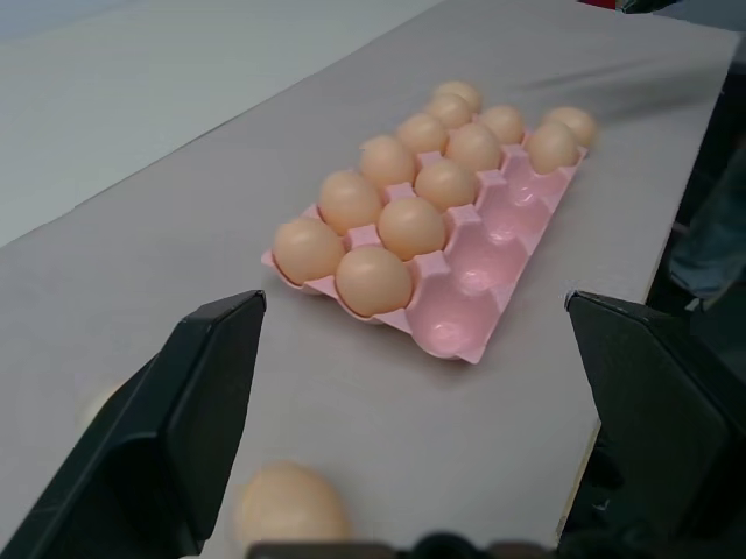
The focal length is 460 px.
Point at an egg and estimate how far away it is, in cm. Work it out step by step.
Pixel: (374, 280)
Edges: (337, 288), (408, 271)
Apparent span = √((408 - 337)² + (288 - 271)²) = 73 px
Physical span ≈ 3.9 cm
Distance from the camera = focal length · physical span / apparent span = 460 · 3.9 / 73 = 24.6 cm
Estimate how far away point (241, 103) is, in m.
0.437
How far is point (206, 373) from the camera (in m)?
0.069
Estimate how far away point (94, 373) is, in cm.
23.8
